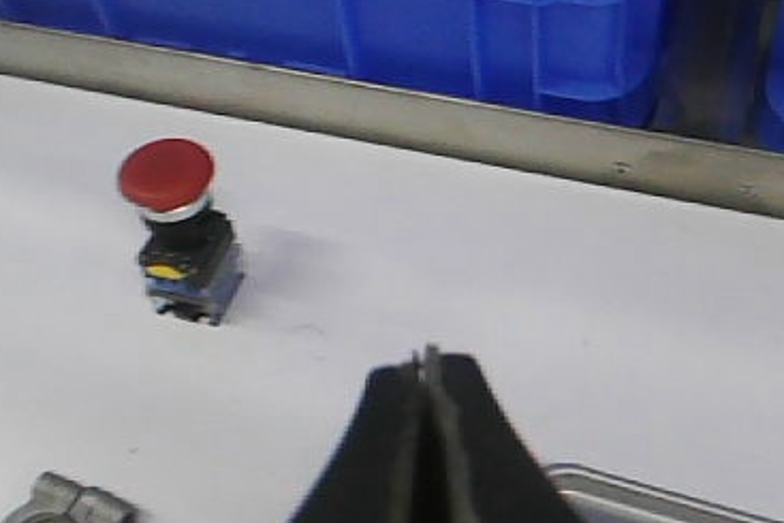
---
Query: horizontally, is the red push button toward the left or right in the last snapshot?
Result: Left.
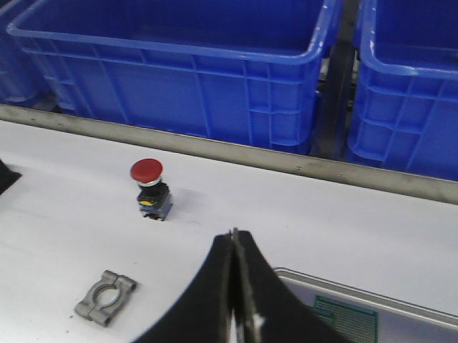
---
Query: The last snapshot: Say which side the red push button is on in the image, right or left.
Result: Left.
